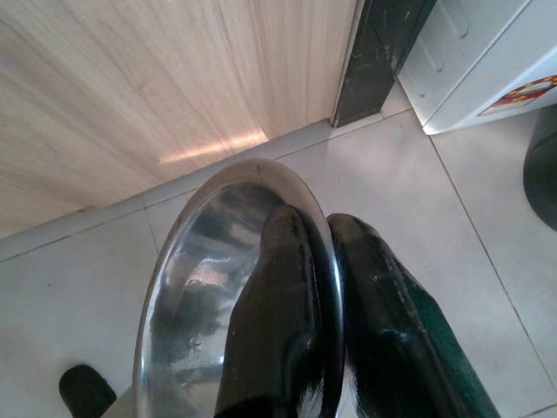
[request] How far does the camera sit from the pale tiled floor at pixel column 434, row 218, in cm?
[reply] 66.7 centimeters.
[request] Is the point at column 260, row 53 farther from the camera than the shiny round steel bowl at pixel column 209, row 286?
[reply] Yep.
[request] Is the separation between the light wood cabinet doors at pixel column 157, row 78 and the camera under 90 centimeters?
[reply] Yep.
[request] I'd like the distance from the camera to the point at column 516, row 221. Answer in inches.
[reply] 25.9 inches.
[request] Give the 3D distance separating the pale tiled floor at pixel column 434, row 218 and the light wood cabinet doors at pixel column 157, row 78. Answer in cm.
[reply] 54.2 centimeters.
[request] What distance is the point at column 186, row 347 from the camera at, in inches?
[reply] 6.5 inches.
